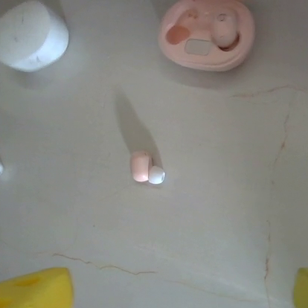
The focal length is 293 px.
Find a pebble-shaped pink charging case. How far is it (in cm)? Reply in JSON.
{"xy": [207, 33], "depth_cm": 17.2}
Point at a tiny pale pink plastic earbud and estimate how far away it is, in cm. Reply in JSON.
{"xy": [141, 166], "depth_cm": 19.7}
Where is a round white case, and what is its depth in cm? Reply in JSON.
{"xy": [31, 35], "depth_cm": 21.0}
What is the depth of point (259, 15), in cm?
17.9
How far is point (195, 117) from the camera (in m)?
0.195
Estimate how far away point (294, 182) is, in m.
0.174
